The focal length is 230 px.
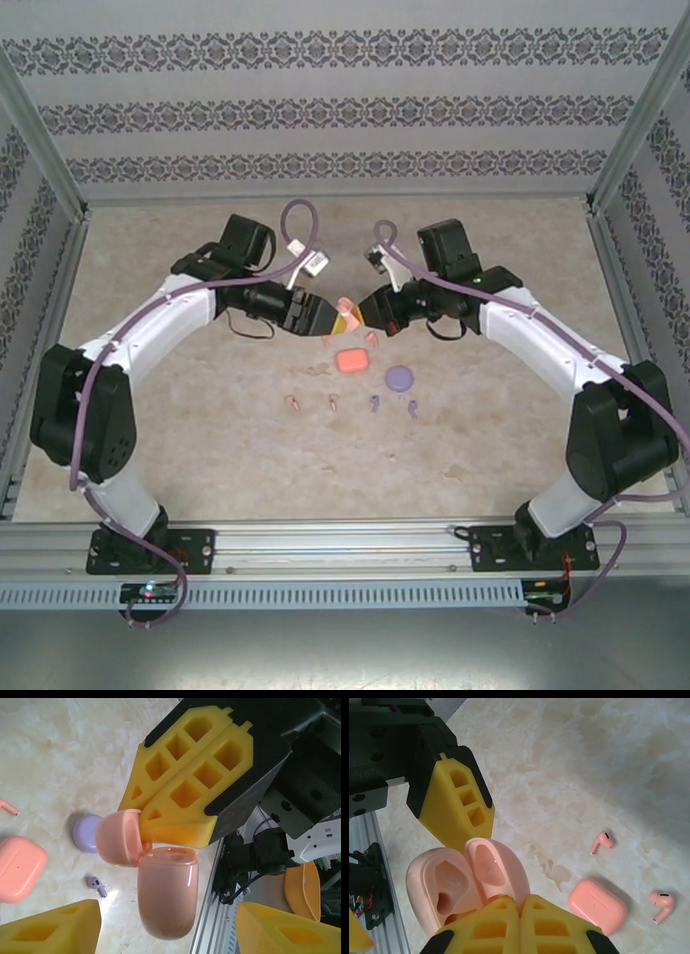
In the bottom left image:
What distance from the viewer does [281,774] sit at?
0.387 ft

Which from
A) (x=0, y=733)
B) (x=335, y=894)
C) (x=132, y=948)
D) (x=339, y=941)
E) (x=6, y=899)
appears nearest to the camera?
(x=339, y=941)

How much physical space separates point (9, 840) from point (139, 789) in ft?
0.578

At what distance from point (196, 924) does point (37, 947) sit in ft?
1.231

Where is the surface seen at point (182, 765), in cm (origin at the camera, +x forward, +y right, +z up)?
(9.6, 0.5, 2.6)

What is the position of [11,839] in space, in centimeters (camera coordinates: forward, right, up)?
(20.8, -15.0, -1.3)

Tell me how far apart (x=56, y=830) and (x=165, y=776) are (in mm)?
211

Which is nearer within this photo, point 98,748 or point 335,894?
point 98,748

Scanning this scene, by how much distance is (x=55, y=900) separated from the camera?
0.240 metres

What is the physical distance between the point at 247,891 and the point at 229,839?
0.138 metres

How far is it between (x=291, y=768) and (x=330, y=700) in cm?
3.0

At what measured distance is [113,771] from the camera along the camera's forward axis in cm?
34.7

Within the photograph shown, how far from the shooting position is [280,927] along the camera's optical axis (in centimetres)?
6.9

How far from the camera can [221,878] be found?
0.480 meters

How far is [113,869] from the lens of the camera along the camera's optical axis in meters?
0.303

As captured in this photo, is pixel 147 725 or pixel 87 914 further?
pixel 147 725

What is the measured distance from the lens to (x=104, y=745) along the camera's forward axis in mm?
347

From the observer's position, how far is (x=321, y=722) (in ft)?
0.306

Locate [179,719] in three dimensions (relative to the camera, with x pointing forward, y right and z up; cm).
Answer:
(10.0, 0.4, 4.7)

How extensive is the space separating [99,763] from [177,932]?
0.303 meters

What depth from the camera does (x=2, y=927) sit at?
66 mm

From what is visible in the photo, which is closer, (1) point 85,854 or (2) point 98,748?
(1) point 85,854

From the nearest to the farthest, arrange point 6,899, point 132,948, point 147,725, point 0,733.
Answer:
point 6,899
point 0,733
point 132,948
point 147,725
